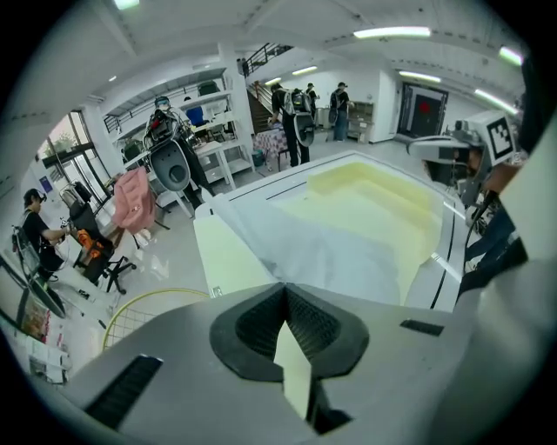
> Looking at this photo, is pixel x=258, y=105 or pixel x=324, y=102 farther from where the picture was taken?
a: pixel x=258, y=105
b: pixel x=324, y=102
a
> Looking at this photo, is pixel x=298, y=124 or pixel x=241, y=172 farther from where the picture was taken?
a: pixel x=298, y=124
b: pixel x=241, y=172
b
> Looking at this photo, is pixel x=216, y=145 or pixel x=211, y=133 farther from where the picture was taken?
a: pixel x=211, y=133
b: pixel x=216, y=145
a
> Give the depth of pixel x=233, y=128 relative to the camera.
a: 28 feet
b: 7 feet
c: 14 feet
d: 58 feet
b
